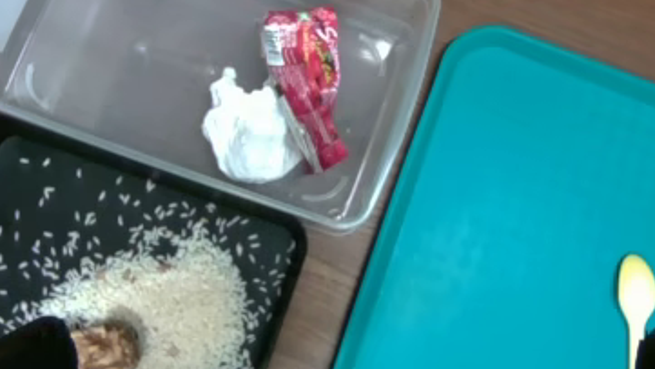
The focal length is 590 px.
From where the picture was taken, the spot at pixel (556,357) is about 47.6 cm away.
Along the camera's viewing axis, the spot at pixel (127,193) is 47.6 cm out.
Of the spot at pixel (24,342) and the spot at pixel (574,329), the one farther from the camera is the spot at pixel (574,329).
